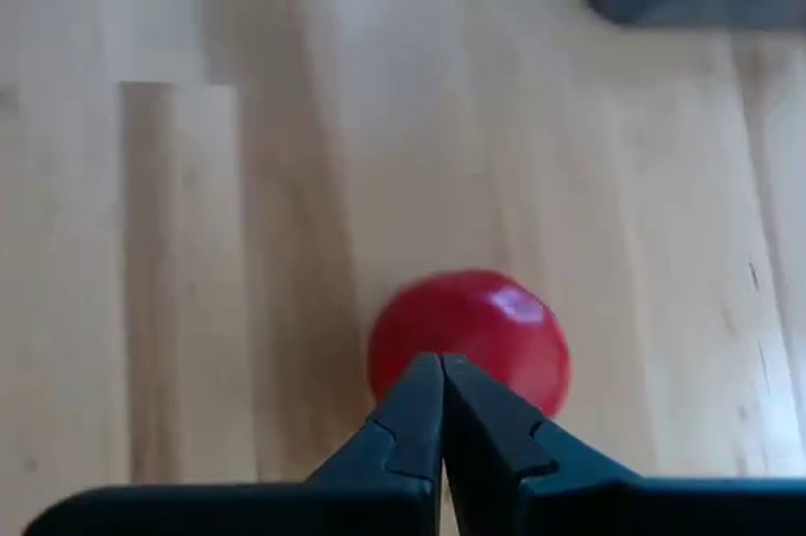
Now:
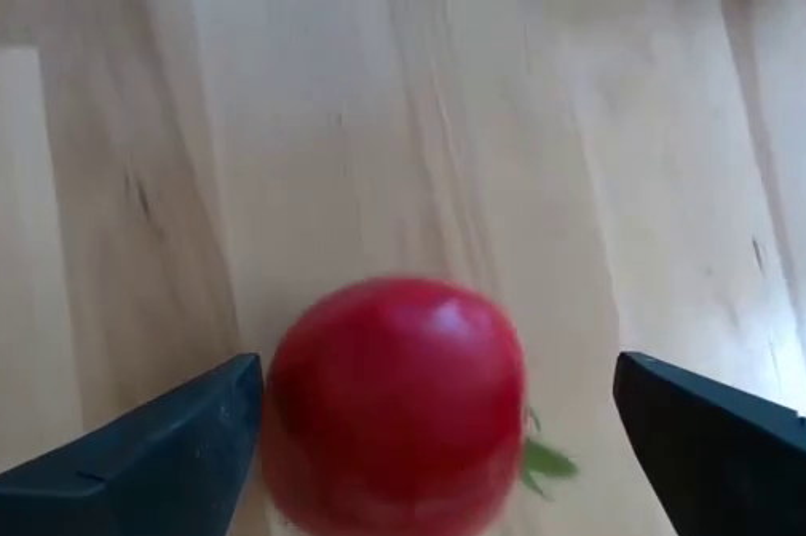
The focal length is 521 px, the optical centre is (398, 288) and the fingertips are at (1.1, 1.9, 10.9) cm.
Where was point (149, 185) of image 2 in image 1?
[303, 188]
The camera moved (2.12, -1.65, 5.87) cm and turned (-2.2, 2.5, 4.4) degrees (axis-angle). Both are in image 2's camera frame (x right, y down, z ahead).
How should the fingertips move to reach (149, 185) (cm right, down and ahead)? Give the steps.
In image 1: (303, 188)
Lens distortion: small
Without the rotation = (303, 188) rotated by (2.2, -2.5, -4.4) degrees = (270, 175)
Parallax in x = 270 − 149 = 121 px
Pixels from centre = 270 − 398 = -128 px
Depth = (focal length × move right − pixels from centre × move ahead) ÷ parallax = (521 × 2.12 − (-128) × 5.87) ÷ 121 = (1104.52 − (-751.36)) ÷ 121 = 1855.88 ÷ 121 = 15.3 cm
Right of the camera = (x − centre x) × depth ÷ focal length = (149 − 398) × 15.3 ÷ 521 = -7.3 cm
Down from the camera = (y − centre y) × depth ÷ focal length = (185 − 288) × 15.3 ÷ 521 = -3.0 cm
From the fingertips = (right, down, depth) − fingertips = (-7.3, -3.0, 15.3) − (1.1, 1.9, 10.9) = (-8.4, -4.9, 4.4) cm
Between the fingers? no
